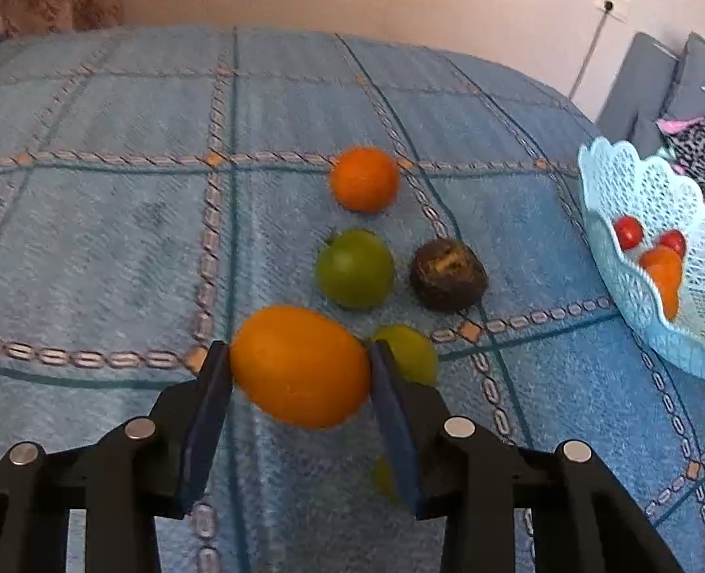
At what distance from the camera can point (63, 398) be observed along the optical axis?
4.84 inches

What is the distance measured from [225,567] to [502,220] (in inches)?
9.49

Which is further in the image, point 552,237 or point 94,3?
point 94,3

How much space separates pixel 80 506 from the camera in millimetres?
59

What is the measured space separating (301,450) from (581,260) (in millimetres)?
218

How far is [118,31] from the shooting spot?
1.098 ft

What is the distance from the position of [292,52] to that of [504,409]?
0.372 meters

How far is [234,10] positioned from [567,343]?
1085mm

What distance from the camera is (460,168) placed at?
0.277 m

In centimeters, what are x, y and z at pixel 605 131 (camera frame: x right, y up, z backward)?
(103.1, 57.2, -129.7)

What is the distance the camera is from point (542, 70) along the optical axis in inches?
44.92

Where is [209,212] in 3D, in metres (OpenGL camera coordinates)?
(-0.075, 0.039, -0.200)

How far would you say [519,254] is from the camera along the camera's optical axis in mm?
235

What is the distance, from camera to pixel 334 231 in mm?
213

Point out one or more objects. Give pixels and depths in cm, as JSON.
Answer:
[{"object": "small orange", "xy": [365, 179], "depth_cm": 20.9}, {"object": "blue patterned cloth", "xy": [41, 235], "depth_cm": 15.9}, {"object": "yellow-green fruit", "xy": [410, 350], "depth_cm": 15.4}, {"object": "dark brown fruit", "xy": [449, 274], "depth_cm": 18.6}, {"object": "large oval orange fruit", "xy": [301, 366], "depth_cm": 11.1}, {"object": "round green fruit", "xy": [355, 269], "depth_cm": 16.9}]

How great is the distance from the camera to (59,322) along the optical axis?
0.457ft

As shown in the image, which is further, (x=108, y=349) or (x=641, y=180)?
(x=641, y=180)

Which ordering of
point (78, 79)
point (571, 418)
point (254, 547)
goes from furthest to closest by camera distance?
point (78, 79) → point (571, 418) → point (254, 547)
